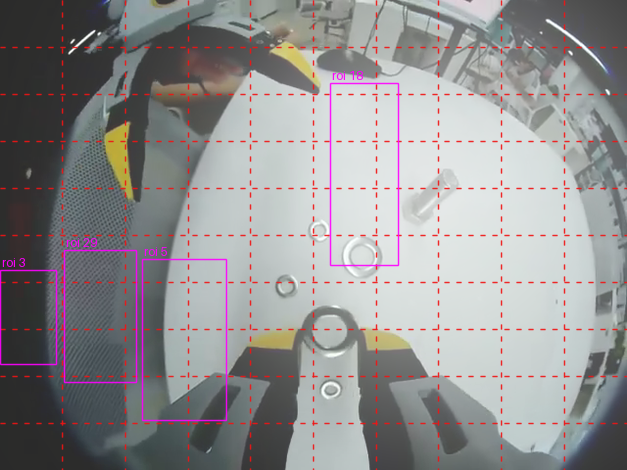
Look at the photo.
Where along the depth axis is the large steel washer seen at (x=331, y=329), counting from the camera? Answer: In this image, the depth of the large steel washer seen at (x=331, y=329) is roughly 16.4 cm.
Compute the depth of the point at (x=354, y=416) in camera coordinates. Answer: The photo places the point at (x=354, y=416) at a depth of 13.9 cm.
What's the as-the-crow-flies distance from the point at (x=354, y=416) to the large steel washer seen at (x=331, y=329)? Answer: The direct distance between the point at (x=354, y=416) and the large steel washer seen at (x=331, y=329) works out to 9.5 cm.
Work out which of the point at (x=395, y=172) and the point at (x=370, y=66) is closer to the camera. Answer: Between the point at (x=395, y=172) and the point at (x=370, y=66), the one that comes first in depth is the point at (x=395, y=172).
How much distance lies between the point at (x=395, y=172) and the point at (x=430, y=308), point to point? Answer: Taking depth into account, the point at (x=395, y=172) and the point at (x=430, y=308) are 14.7 cm apart.
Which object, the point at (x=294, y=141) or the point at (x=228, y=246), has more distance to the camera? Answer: Seen from the camera, of the point at (x=294, y=141) and the point at (x=228, y=246) the further one is the point at (x=294, y=141).
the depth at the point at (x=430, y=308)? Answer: The distance between the lens and the point at (x=430, y=308) is 17.2 cm.
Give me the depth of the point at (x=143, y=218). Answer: The estimated depth of the point at (x=143, y=218) from the camera is 15.6 cm.
